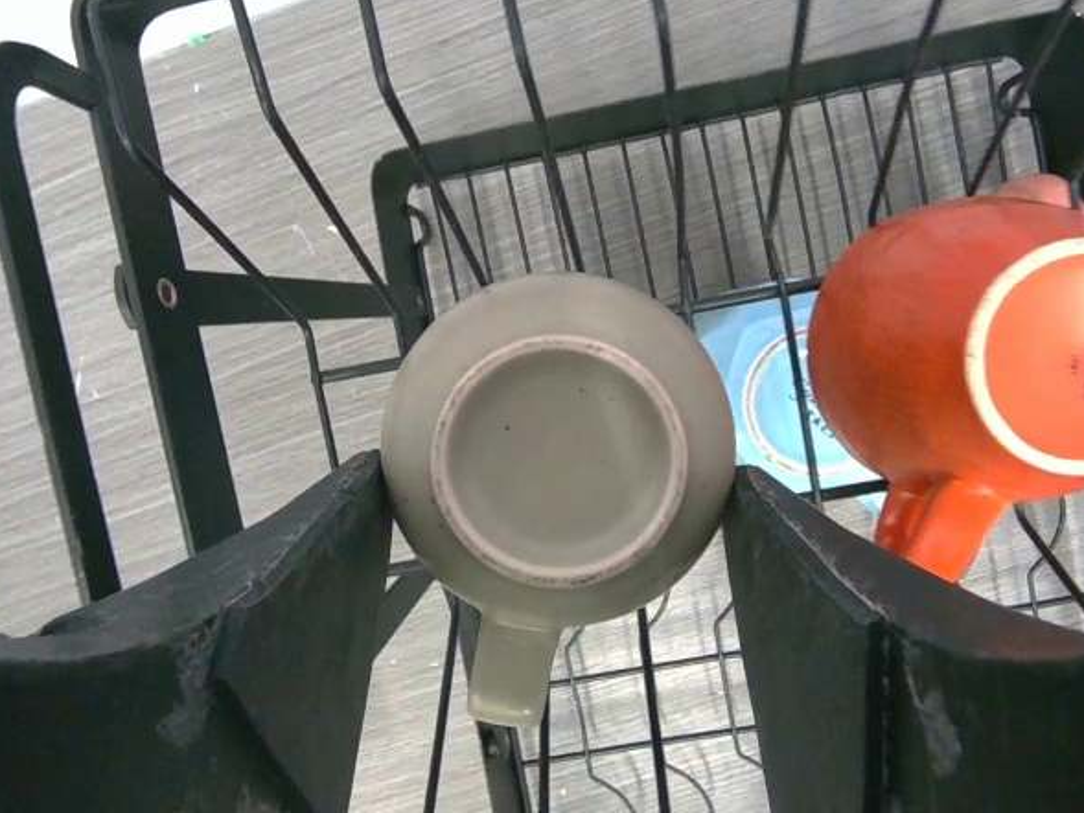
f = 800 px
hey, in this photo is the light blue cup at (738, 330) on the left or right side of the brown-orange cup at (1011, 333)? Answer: left
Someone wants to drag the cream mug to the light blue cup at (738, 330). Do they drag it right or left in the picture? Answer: right
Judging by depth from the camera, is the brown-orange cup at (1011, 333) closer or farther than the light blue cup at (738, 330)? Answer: closer
